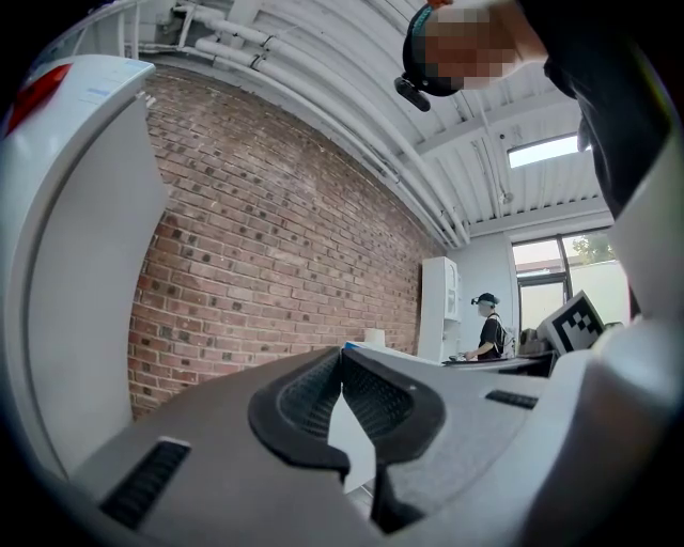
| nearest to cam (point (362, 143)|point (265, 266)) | Point (265, 266). |
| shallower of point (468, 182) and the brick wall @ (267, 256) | The brick wall @ (267, 256). |
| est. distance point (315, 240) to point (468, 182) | 2.110 m. |
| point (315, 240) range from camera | 0.938 m. |
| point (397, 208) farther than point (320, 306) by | 0.714 m. |
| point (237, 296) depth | 0.643 m. |
